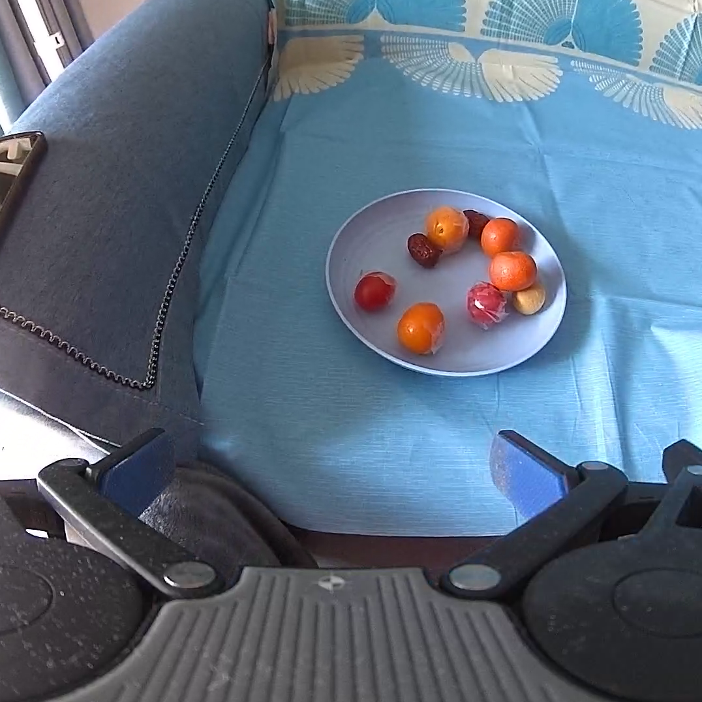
Question: Which way should the camera turn, left or right, for the small orange fruit located at (514, 271) to still be visible after whatever is at the centre of the current view has left the frame? Return JSON.
Answer: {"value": "right"}

Question: Is the pale plate located at (369, 241) less likely than the small orange fruit located at (514, 271) to fit entirely within the robot hand? Return JSON.
Answer: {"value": "yes"}

Question: Does the small orange fruit located at (514, 271) need a smaller clear spot on the shelf than the pale plate located at (369, 241) before the robot sets it down? Return JSON.
Answer: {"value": "yes"}

